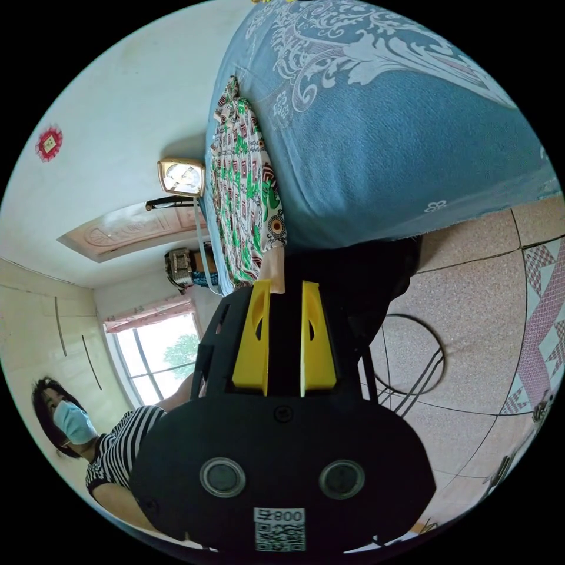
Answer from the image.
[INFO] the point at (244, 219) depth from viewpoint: 0.37 m
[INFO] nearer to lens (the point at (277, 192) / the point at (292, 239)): the point at (277, 192)
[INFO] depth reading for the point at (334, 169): 0.12 m
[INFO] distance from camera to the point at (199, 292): 3.27 m
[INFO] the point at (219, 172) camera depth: 0.58 m
